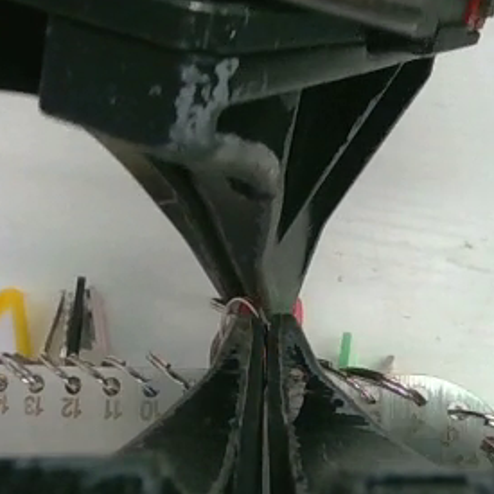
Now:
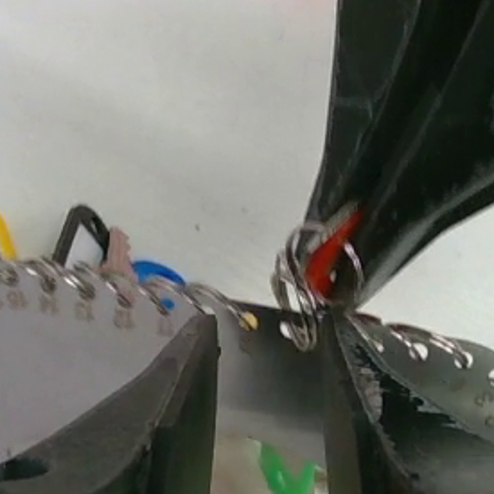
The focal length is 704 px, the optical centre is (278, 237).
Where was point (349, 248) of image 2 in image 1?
moved
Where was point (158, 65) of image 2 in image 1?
hidden
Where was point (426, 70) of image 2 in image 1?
moved
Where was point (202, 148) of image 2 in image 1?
hidden
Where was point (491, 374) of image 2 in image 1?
moved
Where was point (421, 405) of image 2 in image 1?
on the gripper
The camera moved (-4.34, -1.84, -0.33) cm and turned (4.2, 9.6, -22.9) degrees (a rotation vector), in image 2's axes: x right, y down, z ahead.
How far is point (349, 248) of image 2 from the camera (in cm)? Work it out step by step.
Same point in image 1: it moved, so can't triangulate
Estimated depth ~ 13.1 cm
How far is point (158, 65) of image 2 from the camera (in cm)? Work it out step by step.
Same point in image 1: hidden, so can't triangulate
Estimated depth ~ 29.3 cm
